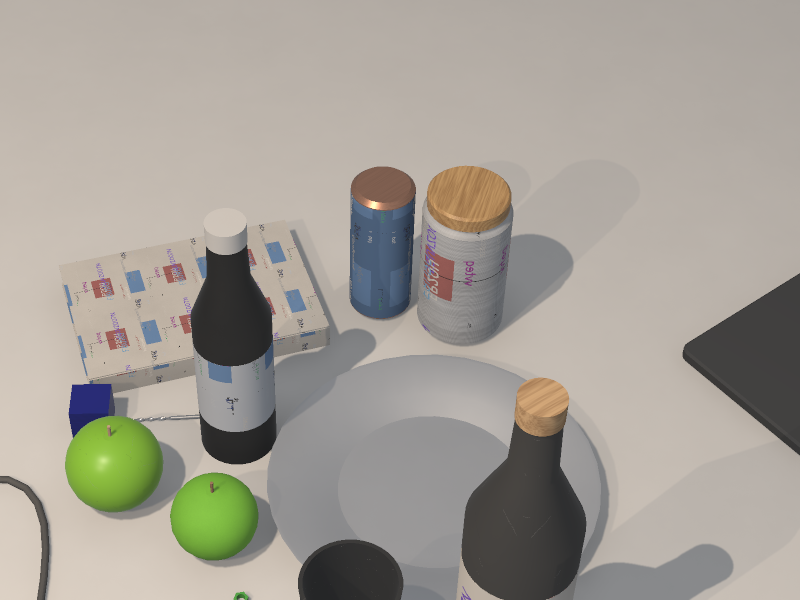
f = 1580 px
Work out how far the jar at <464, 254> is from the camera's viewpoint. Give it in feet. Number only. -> 4.1
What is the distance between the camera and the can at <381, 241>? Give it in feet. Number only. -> 4.2
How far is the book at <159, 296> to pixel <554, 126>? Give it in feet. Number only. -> 1.5
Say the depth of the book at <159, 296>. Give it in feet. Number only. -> 4.4
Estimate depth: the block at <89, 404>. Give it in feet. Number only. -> 4.1
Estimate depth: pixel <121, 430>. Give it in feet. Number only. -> 3.9
